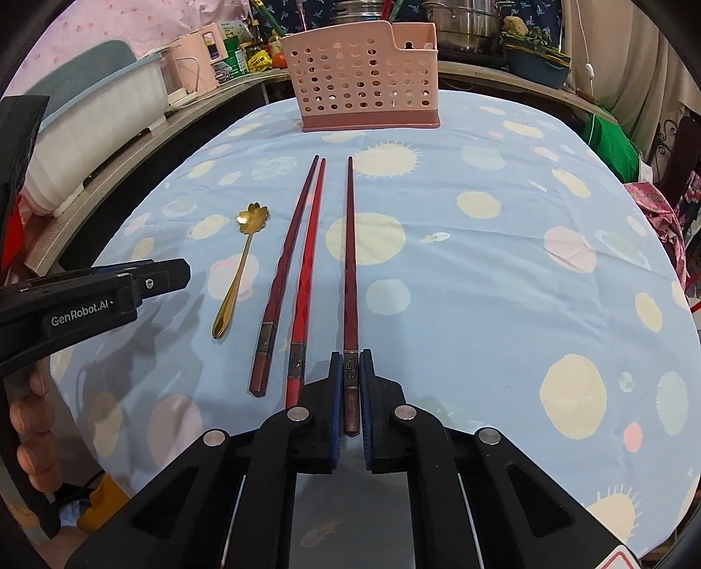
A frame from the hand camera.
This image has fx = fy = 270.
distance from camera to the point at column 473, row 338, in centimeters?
12.7
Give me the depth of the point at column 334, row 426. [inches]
3.0
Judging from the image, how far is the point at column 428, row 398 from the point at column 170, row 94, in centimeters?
85.7
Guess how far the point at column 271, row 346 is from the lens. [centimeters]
13.8
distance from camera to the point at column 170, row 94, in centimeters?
45.3
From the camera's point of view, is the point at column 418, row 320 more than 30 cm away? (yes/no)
No.
